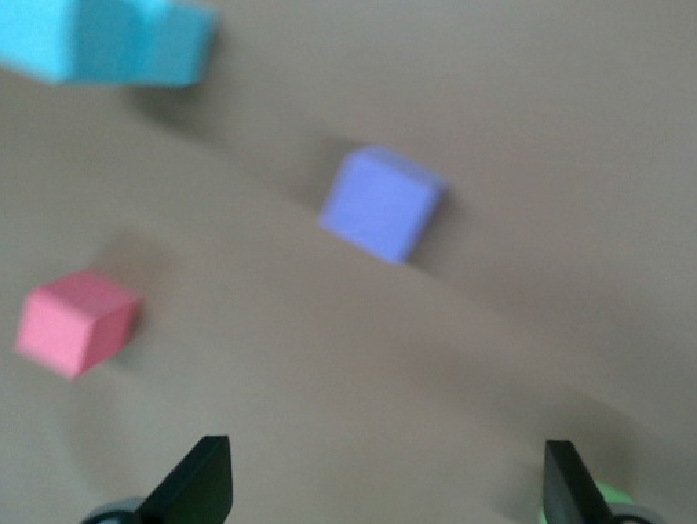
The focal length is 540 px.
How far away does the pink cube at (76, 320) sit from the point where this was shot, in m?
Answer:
0.437m
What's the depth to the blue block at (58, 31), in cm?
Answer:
31.5cm
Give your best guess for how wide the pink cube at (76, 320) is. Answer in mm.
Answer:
89mm
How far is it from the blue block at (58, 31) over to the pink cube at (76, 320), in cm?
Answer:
23.4cm
